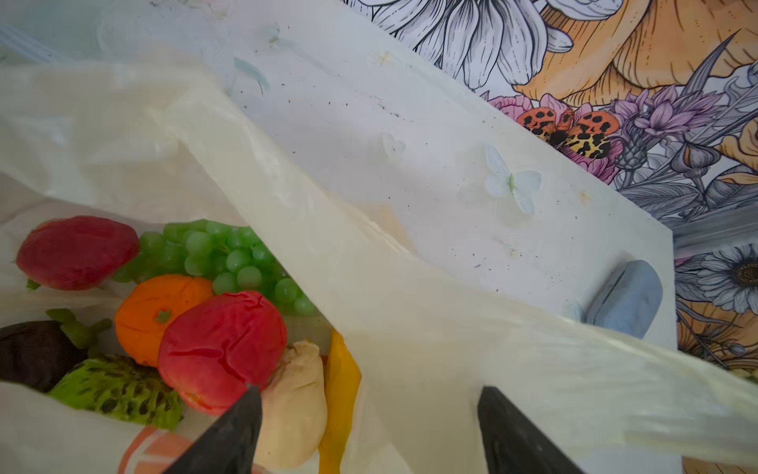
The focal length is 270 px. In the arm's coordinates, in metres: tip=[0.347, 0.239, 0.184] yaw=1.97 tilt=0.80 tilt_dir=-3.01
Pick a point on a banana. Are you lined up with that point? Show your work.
Banana: pixel (340, 369)
Going straight down, the gripper lands at: (324, 364)
Offset right in the picture ≈ 0.014 m
Offset up in the picture ≈ -0.004 m
Picture right, in the arm's axes = (cos(yaw), sin(yaw)) = (cos(1.97), sin(1.97)) = (-0.389, 0.921)
Picture up, in the arm's axes = (-sin(yaw), cos(yaw)) = (-0.921, -0.389)
Move = offset right × picture right + offset up × picture up = 0.014 × (-0.389, 0.921) + (-0.004) × (-0.921, -0.389) = (-0.002, 0.014) m
Target = tip + move = (0.347, 0.239) + (-0.002, 0.014) = (0.345, 0.253) m
Distance to move = √((-0.002)² + 0.014²) = 0.014 m
Lined up (within 0.02 m)? 0.014 < 0.02, so yes
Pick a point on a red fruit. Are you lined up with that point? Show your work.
Red fruit: pixel (221, 345)
Going straight down, the gripper lands at: (324, 364)
Offset right in the picture ≈ -0.067 m
Offset up in the picture ≈ 0.017 m
Picture right, in the arm's axes = (cos(yaw), sin(yaw)) = (cos(1.97), sin(1.97)) = (-0.389, 0.921)
Picture up, in the arm's axes = (-sin(yaw), cos(yaw)) = (-0.921, -0.389)
Move = offset right × picture right + offset up × picture up = -0.067 × (-0.389, 0.921) + 0.017 × (-0.921, -0.389) = (0.010, -0.068) m
Target = tip + move = (0.347, 0.239) + (0.010, -0.068) = (0.357, 0.171) m
Distance to move = √(0.010² + (-0.068)²) = 0.069 m
Lined up (within 0.02 m)? 0.069 ≥ 0.02, so no
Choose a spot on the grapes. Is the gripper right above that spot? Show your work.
Grapes: pixel (233, 257)
Going straight down, the gripper lands at: (324, 364)
Offset right in the picture ≈ -0.077 m
Offset up in the picture ≈ 0.077 m
Picture right, in the arm's axes = (cos(yaw), sin(yaw)) = (cos(1.97), sin(1.97)) = (-0.389, 0.921)
Picture up, in the arm's axes = (-sin(yaw), cos(yaw)) = (-0.921, -0.389)
Move = offset right × picture right + offset up × picture up = -0.077 × (-0.389, 0.921) + 0.077 × (-0.921, -0.389) = (-0.041, -0.101) m
Target = tip + move = (0.347, 0.239) + (-0.041, -0.101) = (0.306, 0.138) m
Distance to move = √((-0.041)² + (-0.101)²) = 0.109 m
Lined up (within 0.02 m)? 0.109 ≥ 0.02, so no
